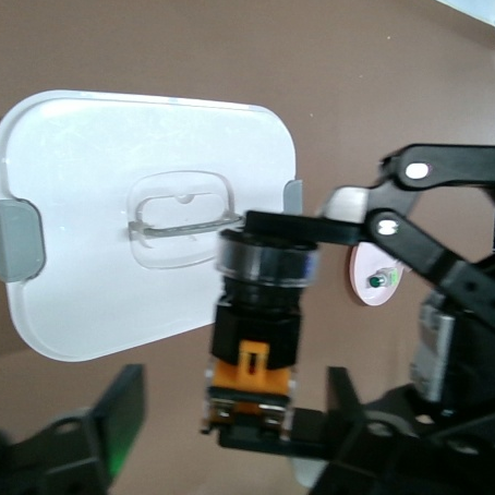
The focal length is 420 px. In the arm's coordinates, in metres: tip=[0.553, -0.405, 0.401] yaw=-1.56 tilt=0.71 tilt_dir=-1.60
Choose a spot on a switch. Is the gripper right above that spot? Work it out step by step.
Switch: pixel (254, 342)
Spot straight below the gripper: (233, 397)
Error right in the picture ≈ 0.000 m
Error up in the picture ≈ 0.026 m
Picture right, in the arm's axes = (cos(yaw), sin(yaw)) = (cos(-1.56), sin(-1.56)) = (0.011, -1.000)
Picture up, in the arm's axes = (-sin(yaw), cos(yaw)) = (1.000, 0.011)
Move = error right × picture right + error up × picture up = 0.000 × (0.011, -1.000) + 0.026 × (1.000, 0.011) = (0.026, 0.000) m
Goal = tip + move = (0.553, -0.405) + (0.026, 0.000) = (0.579, -0.405) m
Distance to move = √(0.026² + 0.000²) = 0.026 m
Lined up (within 0.02 m)? 0.026 ≥ 0.02, so no
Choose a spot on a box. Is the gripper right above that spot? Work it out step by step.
Box: pixel (93, 221)
Spot straight below the gripper: (233, 397)
Error right in the picture ≈ 0.037 m (as if seen from straight overhead; perspective puts the point's pixel left of the landing spot)
Error up in the picture ≈ 0.056 m
Picture right, in the arm's axes = (cos(yaw), sin(yaw)) = (cos(-1.56), sin(-1.56)) = (0.011, -1.000)
Picture up, in the arm's axes = (-sin(yaw), cos(yaw)) = (1.000, 0.011)
Move = error right × picture right + error up × picture up = 0.037 × (0.011, -1.000) + 0.056 × (1.000, 0.011) = (0.056, -0.036) m
Goal = tip + move = (0.553, -0.405) + (0.056, -0.036) = (0.609, -0.441) m
Distance to move = √(0.056² + (-0.036)²) = 0.067 m
Lined up (within 0.02 m)? 0.067 ≥ 0.02, so no
